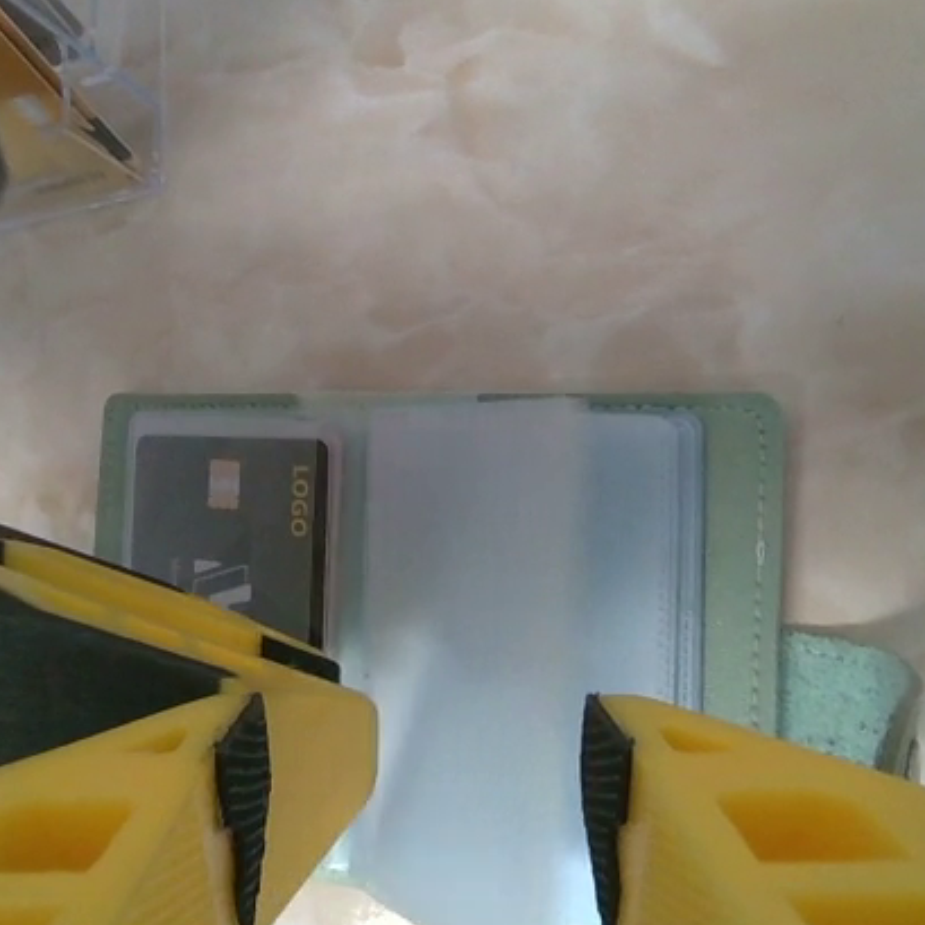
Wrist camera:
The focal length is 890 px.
How far in front of the tool tip does the card holder at pixel (738, 530) sit along the gripper's axis, ignoring sideways offset?
Answer:
Approximately 6.4 cm.
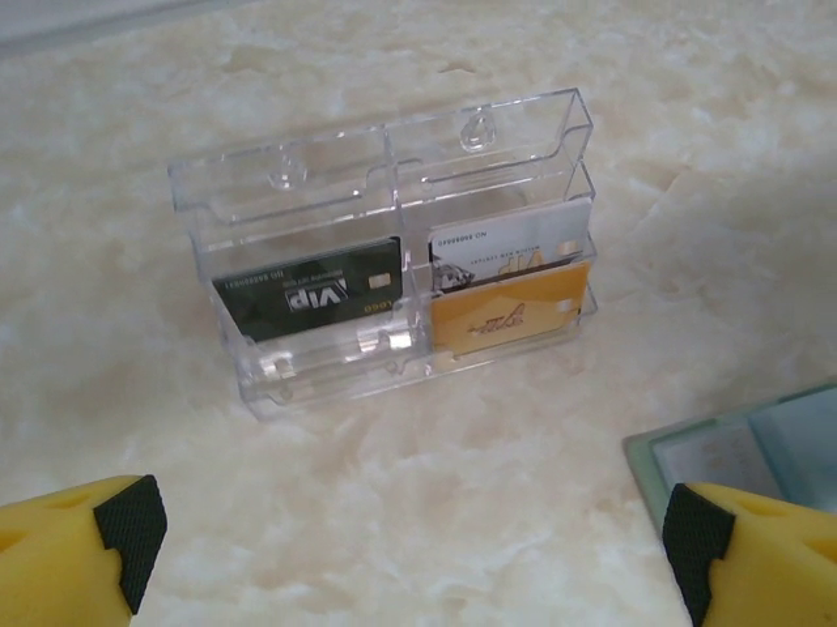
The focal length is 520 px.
How far in front of the tool tip does the black card at pixel (307, 294) sit along the gripper's axis, ignoring sideways offset?
Answer:
Approximately 16.6 cm.
